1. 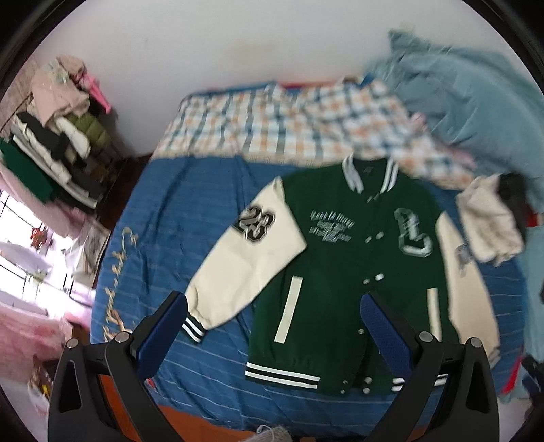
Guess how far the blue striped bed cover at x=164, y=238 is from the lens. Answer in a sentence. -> Along the camera's viewing axis, the blue striped bed cover at x=164, y=238 is 22.7 inches out.
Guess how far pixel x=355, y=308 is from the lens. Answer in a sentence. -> Along the camera's viewing axis, pixel x=355, y=308 is 16.4 inches out.
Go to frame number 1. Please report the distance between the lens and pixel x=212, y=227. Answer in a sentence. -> From the look of it, pixel x=212, y=227 is 22.7 inches from the camera.
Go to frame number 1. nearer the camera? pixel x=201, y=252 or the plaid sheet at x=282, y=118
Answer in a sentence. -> Between the plaid sheet at x=282, y=118 and pixel x=201, y=252, the nearer to the camera turns out to be pixel x=201, y=252.
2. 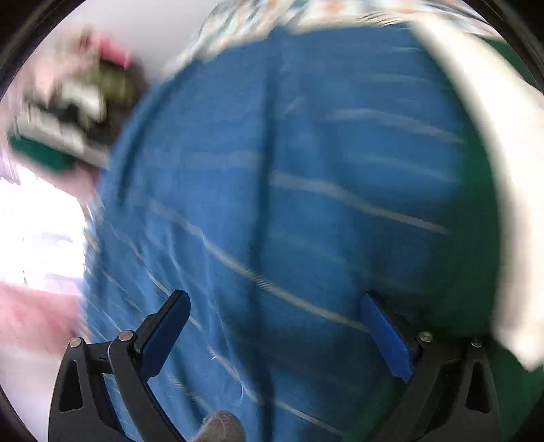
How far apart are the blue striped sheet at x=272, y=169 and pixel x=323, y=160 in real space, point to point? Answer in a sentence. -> The 3D distance between the blue striped sheet at x=272, y=169 and pixel x=323, y=160 comes to 1.3 inches.
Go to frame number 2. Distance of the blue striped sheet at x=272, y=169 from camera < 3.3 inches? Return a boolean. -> False
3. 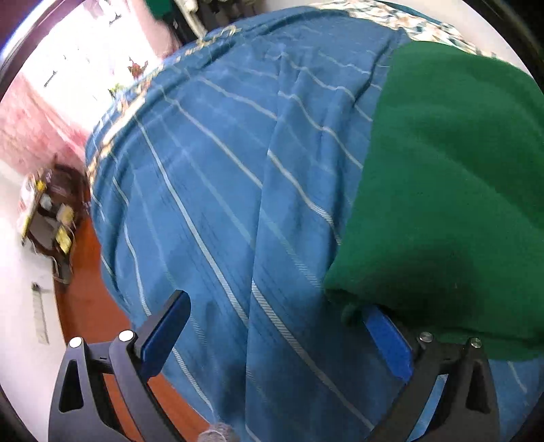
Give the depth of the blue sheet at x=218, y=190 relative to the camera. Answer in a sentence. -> In camera coordinates, the blue sheet at x=218, y=190 has a depth of 6.6 inches.
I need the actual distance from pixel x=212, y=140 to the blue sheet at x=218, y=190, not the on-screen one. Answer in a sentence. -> A straight line from pixel x=212, y=140 to the blue sheet at x=218, y=190 would be 2.8 inches long.
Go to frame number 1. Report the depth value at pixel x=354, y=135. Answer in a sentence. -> Pixel x=354, y=135 appears at a camera distance of 25.7 inches.
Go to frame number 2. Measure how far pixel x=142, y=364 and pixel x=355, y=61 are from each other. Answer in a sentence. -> distance from pixel x=142, y=364 to pixel x=355, y=61 is roughly 8.9 inches
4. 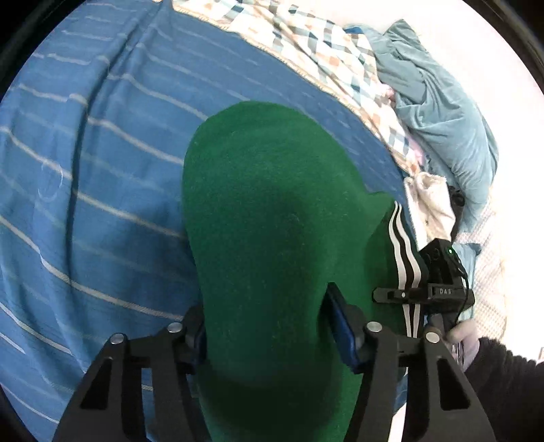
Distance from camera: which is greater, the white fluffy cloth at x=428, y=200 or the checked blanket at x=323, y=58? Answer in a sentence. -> When the white fluffy cloth at x=428, y=200 and the checked blanket at x=323, y=58 are compared by camera distance, the farther is the white fluffy cloth.
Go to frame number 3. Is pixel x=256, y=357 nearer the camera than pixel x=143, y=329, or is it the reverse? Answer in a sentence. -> Of pixel x=256, y=357 and pixel x=143, y=329, the one in front from the camera's view is pixel x=143, y=329.
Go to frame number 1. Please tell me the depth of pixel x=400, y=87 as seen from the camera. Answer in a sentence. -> Pixel x=400, y=87 has a depth from the camera of 22.4 inches.
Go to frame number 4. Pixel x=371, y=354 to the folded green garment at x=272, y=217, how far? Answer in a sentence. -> Pixel x=371, y=354 and the folded green garment at x=272, y=217 sit about 2.7 inches from each other.
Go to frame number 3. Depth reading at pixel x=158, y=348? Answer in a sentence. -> The z-distance from the camera to pixel x=158, y=348 is 2.7 inches.
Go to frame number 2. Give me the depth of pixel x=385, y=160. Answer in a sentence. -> The distance from the camera to pixel x=385, y=160 is 3.8 inches.
